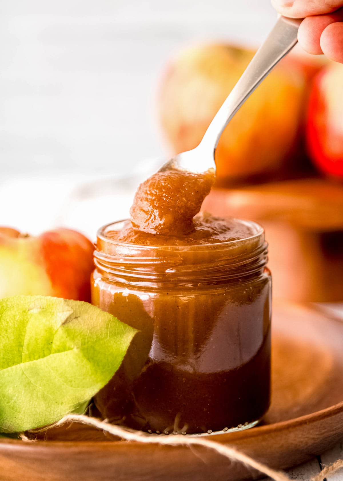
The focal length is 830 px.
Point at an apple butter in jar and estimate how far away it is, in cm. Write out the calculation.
Pixel: (186, 312)
Opposite edges: (171, 171), (198, 433)
Size in pixels = √((198 − 171)² + (433 − 171)²) = 263 px
Real size ≈ 9.0 cm
Depth = focal length × real size / size in pixels = 830 × 9.0 / 263 = 28.4 cm
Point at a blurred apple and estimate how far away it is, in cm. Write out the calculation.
Pixel: (253, 120)
Opposite edges: (163, 82), (298, 132)
Size in pixels = √((298 − 163)² + (132 − 82)²) = 144 px
Real size ≈ 8.3 cm
Depth = focal length × real size / size in pixels = 830 × 8.3 / 144 = 47.8 cm
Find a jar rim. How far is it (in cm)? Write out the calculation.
Pixel: (183, 246)
Opposite edges: (99, 239), (263, 233)
Size in pixels = √((263 − 99)² + (239 − 233)²) = 164 px
Real size ≈ 5.6 cm
Depth = focal length × real size / size in pixels = 830 × 5.6 / 164 = 28.3 cm
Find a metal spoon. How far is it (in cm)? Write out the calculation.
Pixel: (239, 96)
Opposite edges: (186, 169), (295, 19)
Size in pixels = √((295 − 186)² + (169 − 19)²) = 185 px
Real size ≈ 7.1 cm
Depth = focal length × real size / size in pixels = 830 × 7.1 / 185 = 31.9 cm
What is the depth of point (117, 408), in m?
0.293
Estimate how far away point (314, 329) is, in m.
0.371
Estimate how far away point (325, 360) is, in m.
0.346
